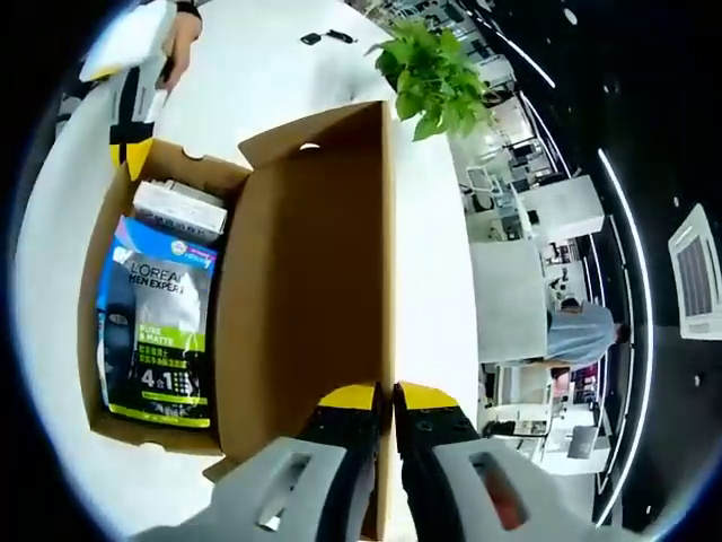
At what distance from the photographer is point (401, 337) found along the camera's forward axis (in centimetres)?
47.8

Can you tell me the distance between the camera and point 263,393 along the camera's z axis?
15.4 centimetres

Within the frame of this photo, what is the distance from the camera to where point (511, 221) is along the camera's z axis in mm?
3069

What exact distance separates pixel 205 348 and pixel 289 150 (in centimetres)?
21.6

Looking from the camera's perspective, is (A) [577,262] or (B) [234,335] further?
(A) [577,262]

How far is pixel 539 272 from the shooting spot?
2.478 feet

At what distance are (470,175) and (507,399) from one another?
8.713ft

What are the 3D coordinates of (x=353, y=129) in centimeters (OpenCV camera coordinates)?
(-2.2, -13.2, 18.3)

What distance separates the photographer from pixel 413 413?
76 millimetres

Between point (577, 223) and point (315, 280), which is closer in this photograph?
point (315, 280)

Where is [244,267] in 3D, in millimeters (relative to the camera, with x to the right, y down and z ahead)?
(-121, -9, 189)

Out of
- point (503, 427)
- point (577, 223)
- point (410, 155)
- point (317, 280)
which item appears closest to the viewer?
point (317, 280)

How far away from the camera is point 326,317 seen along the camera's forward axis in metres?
0.157

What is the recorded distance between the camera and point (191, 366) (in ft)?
0.539

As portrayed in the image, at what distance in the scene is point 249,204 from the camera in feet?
0.685

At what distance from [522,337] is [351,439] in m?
0.875

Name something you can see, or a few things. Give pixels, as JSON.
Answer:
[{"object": "green plant", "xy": [434, 73]}]

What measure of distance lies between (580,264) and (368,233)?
529.3 cm
